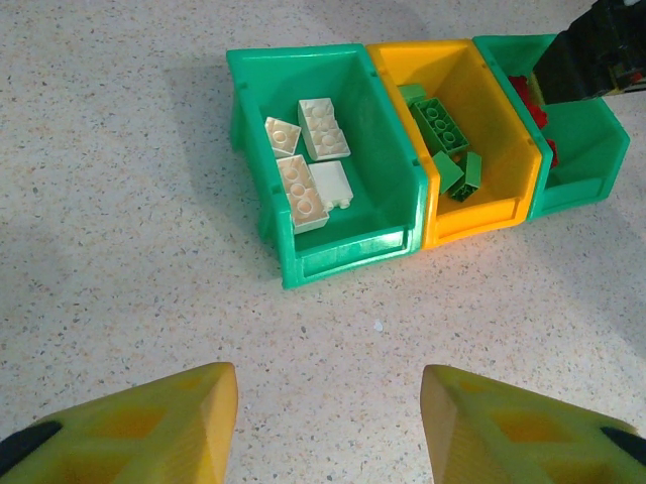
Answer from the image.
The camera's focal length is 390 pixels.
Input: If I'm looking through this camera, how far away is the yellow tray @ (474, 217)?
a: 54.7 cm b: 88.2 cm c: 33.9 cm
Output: c
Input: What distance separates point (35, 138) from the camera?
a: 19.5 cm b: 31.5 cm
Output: b
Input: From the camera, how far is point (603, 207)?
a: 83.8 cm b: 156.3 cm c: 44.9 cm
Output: c
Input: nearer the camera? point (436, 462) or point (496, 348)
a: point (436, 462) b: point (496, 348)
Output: a
